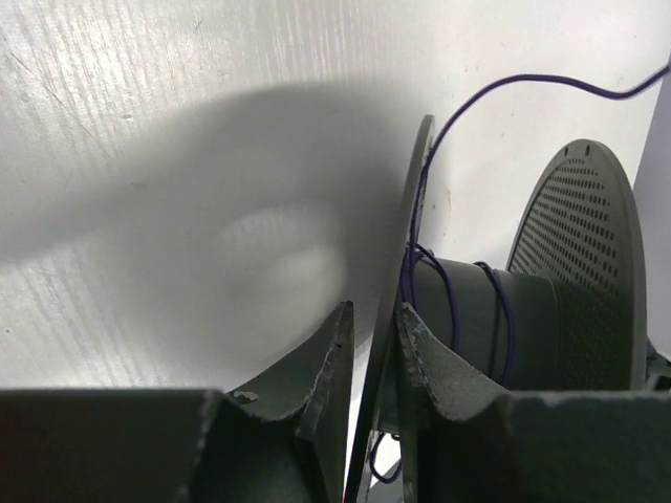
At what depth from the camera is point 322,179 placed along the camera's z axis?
0.732 ft

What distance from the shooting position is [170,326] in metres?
0.195

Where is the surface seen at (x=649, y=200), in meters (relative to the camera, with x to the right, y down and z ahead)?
(0.520, -0.085, 0.700)

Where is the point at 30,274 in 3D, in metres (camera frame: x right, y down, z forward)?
(-0.096, 0.007, 0.154)

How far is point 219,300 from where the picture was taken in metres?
0.207

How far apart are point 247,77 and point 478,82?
16.8cm

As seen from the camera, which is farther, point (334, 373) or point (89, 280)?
point (89, 280)

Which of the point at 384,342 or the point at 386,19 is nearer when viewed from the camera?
the point at 384,342

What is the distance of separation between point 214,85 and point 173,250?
0.212 ft

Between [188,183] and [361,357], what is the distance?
16.7 centimetres

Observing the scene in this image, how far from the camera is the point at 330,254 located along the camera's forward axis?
0.808 ft

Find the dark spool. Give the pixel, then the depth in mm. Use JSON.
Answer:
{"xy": [571, 272], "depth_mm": 185}

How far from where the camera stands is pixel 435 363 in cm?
9.0

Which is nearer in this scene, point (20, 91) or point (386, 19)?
point (20, 91)

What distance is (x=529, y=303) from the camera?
195 millimetres

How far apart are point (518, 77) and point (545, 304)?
193 millimetres

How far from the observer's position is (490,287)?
0.197 metres

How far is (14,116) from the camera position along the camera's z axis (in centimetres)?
13.7
